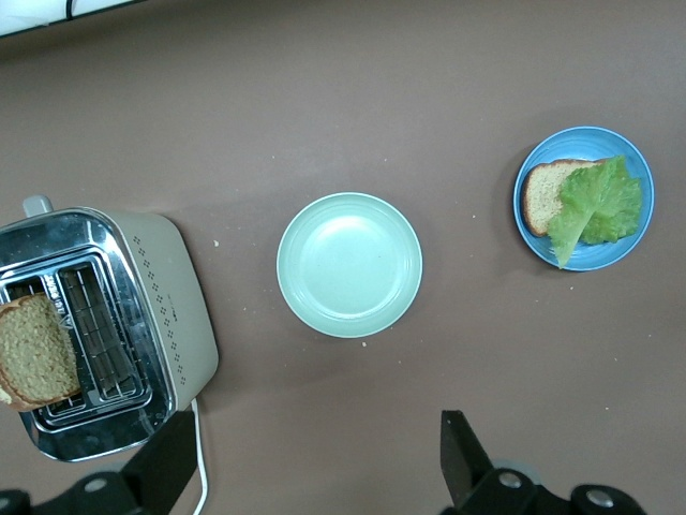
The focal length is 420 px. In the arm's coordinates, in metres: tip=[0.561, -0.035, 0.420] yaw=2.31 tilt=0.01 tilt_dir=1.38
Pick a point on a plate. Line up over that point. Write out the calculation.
Plate: at (348, 260)
Going straight down, the gripper lands at: (336, 276)
Error right in the image ≈ 0.017 m
Error up in the image ≈ 0.022 m
Image right, in the arm's axes = (cos(yaw), sin(yaw)) = (cos(2.31), sin(2.31)) = (-0.674, 0.739)
Image up, in the arm's axes = (-sin(yaw), cos(yaw)) = (-0.739, -0.674)
Move = error right · image right + error up · image up = 0.017 · (-0.674, 0.739) + 0.022 · (-0.739, -0.674) = (-0.028, -0.002) m
Goal = tip + move = (0.561, -0.035) + (-0.028, -0.002) = (0.533, -0.037) m
Length of the move = √((-0.028)² + (-0.002)²) = 0.028 m
Lined up before moving (within 0.02 m)? 0.028 ≥ 0.02, so no
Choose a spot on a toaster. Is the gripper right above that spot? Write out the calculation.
Toaster: at (115, 273)
Going straight down, the gripper lands at: (336, 276)
Error right in the image ≈ -0.214 m
Error up in the image ≈ 0.031 m
Image right, in the arm's axes = (cos(yaw), sin(yaw)) = (cos(2.31), sin(2.31)) = (-0.674, 0.739)
Image up, in the arm's axes = (-sin(yaw), cos(yaw)) = (-0.739, -0.674)
Move = error right · image right + error up · image up = -0.214 · (-0.674, 0.739) + 0.031 · (-0.739, -0.674) = (0.121, -0.179) m
Goal = tip + move = (0.561, -0.035) + (0.121, -0.179) = (0.682, -0.214) m
Length of the move = √(0.121² + (-0.179)²) = 0.216 m
Lined up (within 0.02 m)? 0.216 ≥ 0.02, so no
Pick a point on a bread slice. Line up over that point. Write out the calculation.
Bread slice: at (39, 376)
Going straight down, the gripper lands at: (336, 276)
Error right in the image ≈ -0.282 m
Error up in the image ≈ -0.064 m
Image right, in the arm's axes = (cos(yaw), sin(yaw)) = (cos(2.31), sin(2.31)) = (-0.674, 0.739)
Image up, in the arm's axes = (-sin(yaw), cos(yaw)) = (-0.739, -0.674)
Move = error right · image right + error up · image up = -0.282 · (-0.674, 0.739) + (-0.064) · (-0.739, -0.674) = (0.237, -0.165) m
Goal = tip + move = (0.561, -0.035) + (0.237, -0.165) = (0.798, -0.200) m
Length of the move = √(0.237² + (-0.165)²) = 0.289 m
Lined up before moving (within 0.02 m)? 0.289 ≥ 0.02, so no
